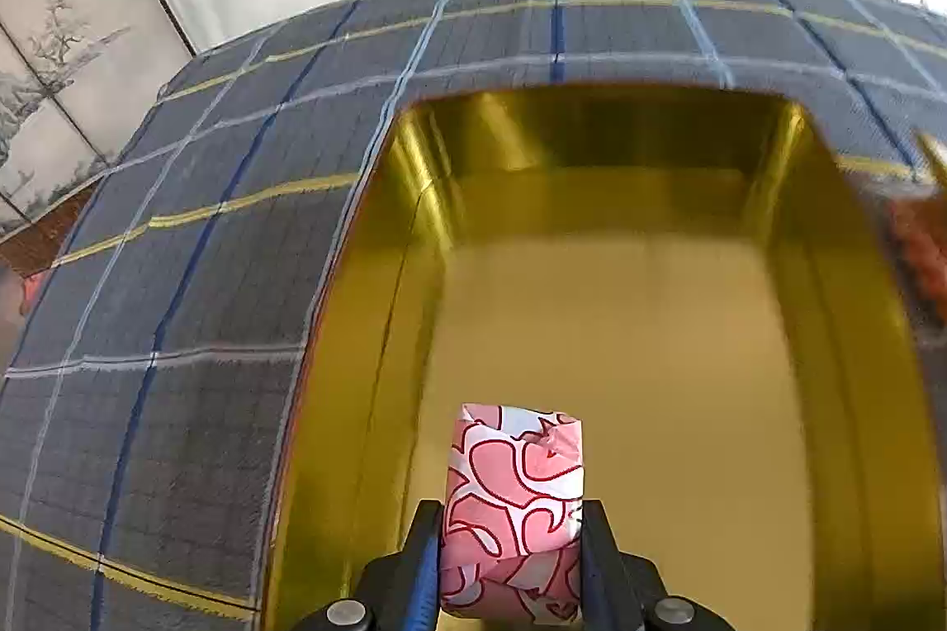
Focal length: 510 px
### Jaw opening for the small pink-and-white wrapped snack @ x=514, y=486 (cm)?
The small pink-and-white wrapped snack @ x=514, y=486: about 2.9 centimetres.

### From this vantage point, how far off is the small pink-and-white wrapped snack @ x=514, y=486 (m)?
It's roughly 0.108 metres from the lens.

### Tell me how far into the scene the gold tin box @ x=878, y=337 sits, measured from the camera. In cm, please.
I'd estimate 13.2 centimetres.

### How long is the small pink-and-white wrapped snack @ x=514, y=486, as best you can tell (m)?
Roughly 0.047 metres.

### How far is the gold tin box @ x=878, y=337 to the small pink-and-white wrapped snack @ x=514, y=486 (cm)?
Roughly 12.5 centimetres.

